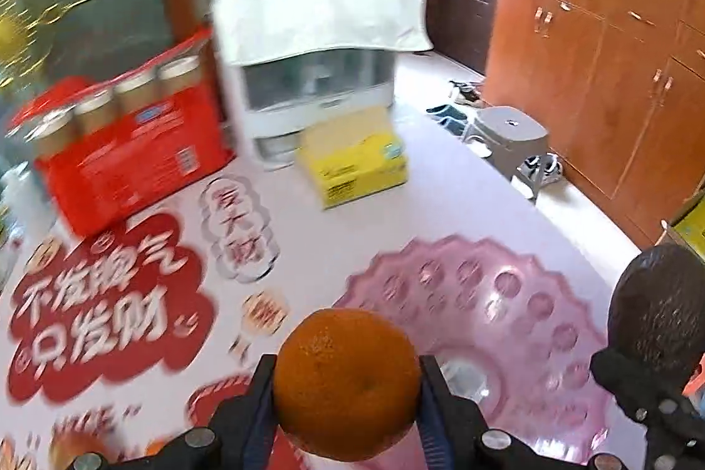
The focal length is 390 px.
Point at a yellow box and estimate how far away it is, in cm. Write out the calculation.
Pixel: (352, 156)
Edges: (337, 117), (364, 196)
Size in pixels = √((364 - 337)² + (196 - 117)²) = 83 px
Real size ≈ 11.8 cm
Depth = focal length · real size / size in pixels = 390 · 11.8 / 83 = 55.4 cm
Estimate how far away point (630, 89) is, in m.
1.181
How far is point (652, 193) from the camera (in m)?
1.273
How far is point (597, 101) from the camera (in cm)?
137.5
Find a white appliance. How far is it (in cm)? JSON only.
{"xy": [311, 40], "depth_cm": 42.0}
